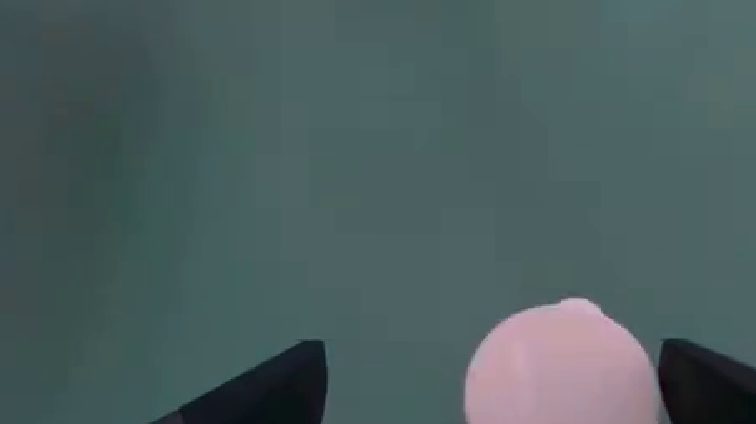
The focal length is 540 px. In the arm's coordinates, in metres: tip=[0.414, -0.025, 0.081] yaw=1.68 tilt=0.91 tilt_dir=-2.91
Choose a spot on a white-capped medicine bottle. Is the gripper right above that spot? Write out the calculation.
White-capped medicine bottle: pixel (562, 404)
Spot straight below the gripper: (496, 370)
Offset right in the image ≈ 0.012 m
Offset up in the image ≈ -0.008 m
Image right, in the arm's axes = (cos(yaw), sin(yaw)) = (cos(1.68), sin(1.68)) = (-0.109, 0.994)
Image up, in the arm's axes = (-sin(yaw), cos(yaw)) = (-0.994, -0.109)
Move = offset right · image right + offset up · image up = 0.012 · (-0.109, 0.994) + (-0.008) · (-0.994, -0.109) = (0.007, 0.013) m
Goal = tip + move = (0.414, -0.025) + (0.007, 0.013) = (0.421, -0.012) m
Distance to move = √(0.007² + 0.013²) = 0.015 m
Lined up (within 0.02 m)? 0.015 < 0.02, so yes
